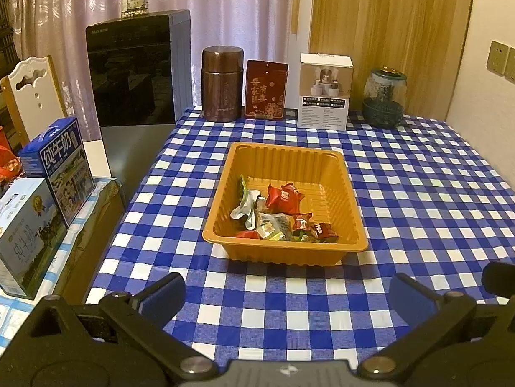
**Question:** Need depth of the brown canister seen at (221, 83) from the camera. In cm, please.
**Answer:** That's 77.0 cm.

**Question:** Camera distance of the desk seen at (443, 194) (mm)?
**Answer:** Maybe 626 mm.

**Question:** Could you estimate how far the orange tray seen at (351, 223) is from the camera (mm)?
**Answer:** It's about 451 mm away.

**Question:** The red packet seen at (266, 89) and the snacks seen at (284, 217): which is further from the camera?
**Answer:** The red packet is deeper.

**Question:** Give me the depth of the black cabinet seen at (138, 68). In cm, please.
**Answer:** 88.3 cm or so.

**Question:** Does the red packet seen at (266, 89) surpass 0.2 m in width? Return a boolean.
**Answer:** False

